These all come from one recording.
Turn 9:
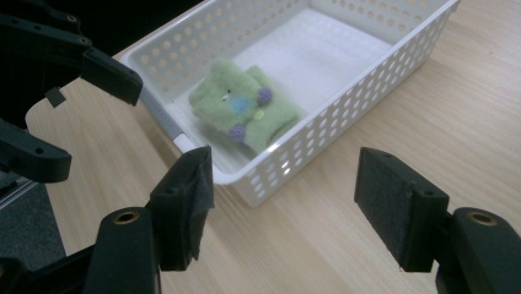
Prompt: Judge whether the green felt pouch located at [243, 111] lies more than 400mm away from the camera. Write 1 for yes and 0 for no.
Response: 0

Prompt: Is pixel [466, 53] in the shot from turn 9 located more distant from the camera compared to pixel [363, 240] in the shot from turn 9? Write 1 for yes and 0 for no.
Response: 1

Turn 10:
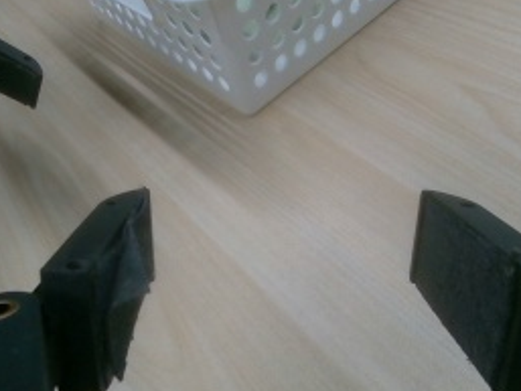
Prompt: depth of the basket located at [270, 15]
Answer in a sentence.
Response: From where the picture was taken, the basket located at [270, 15] is about 213mm away.

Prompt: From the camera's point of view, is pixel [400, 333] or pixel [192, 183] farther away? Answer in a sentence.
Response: Ranking pixel [192, 183] and pixel [400, 333] by depth, the farther comes out as pixel [192, 183].

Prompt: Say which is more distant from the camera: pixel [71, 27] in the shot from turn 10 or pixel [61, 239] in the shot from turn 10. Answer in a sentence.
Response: Depth comparison of pixel [71, 27] in the shot from turn 10 and pixel [61, 239] in the shot from turn 10: the farther is pixel [71, 27] in the shot from turn 10.

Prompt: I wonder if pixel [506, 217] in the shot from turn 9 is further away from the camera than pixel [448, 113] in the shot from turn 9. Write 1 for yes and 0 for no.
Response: 0

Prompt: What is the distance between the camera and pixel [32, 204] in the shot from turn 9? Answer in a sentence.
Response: Measured from the camera, pixel [32, 204] in the shot from turn 9 is 1188mm away.

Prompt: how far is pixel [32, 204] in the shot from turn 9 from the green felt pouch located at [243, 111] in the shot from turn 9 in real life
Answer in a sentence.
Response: As the crow flies, the green felt pouch located at [243, 111] in the shot from turn 9 to pixel [32, 204] in the shot from turn 9 is 1396mm.

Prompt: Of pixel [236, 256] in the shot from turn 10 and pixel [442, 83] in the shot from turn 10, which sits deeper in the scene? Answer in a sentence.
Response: Seen from the camera, of pixel [236, 256] in the shot from turn 10 and pixel [442, 83] in the shot from turn 10 the further one is pixel [442, 83] in the shot from turn 10.

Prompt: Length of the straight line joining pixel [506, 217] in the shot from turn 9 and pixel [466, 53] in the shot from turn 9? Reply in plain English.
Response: Straight-line distance, pixel [506, 217] in the shot from turn 9 to pixel [466, 53] in the shot from turn 9: 190mm.

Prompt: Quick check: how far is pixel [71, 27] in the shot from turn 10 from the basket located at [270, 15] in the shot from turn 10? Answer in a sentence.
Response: The Euclidean distance from pixel [71, 27] in the shot from turn 10 to the basket located at [270, 15] in the shot from turn 10 measures 216mm.

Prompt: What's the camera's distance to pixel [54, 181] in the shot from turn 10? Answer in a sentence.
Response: The distance between the lens and pixel [54, 181] in the shot from turn 10 is 256mm.

